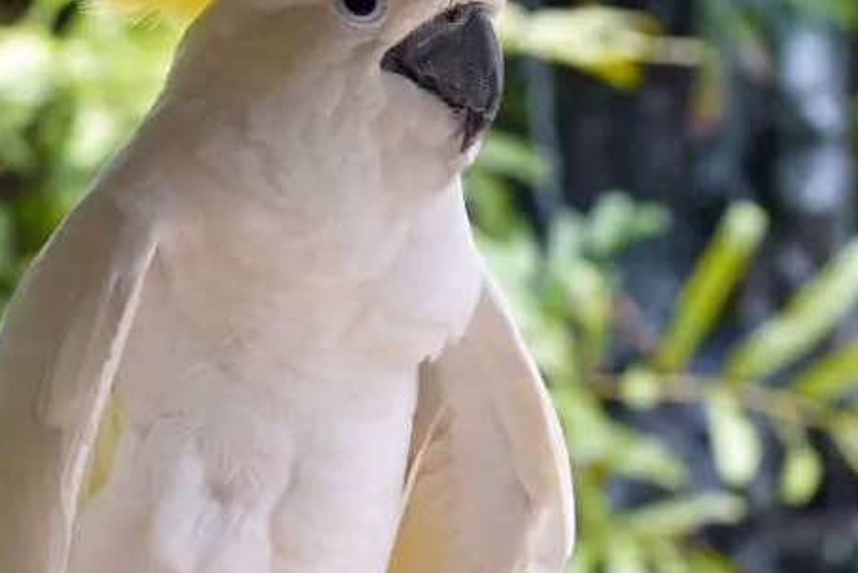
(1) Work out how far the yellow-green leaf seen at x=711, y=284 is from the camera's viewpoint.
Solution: The distance from the camera to the yellow-green leaf seen at x=711, y=284 comes out to 114.6 centimetres.
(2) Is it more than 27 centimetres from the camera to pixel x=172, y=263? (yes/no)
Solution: Yes
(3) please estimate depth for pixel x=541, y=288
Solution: The z-distance from the camera to pixel x=541, y=288 is 118.5 centimetres.
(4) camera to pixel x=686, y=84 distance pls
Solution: Seen from the camera, pixel x=686, y=84 lies at a depth of 142.3 centimetres.
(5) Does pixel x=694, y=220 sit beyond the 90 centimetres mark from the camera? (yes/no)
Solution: Yes
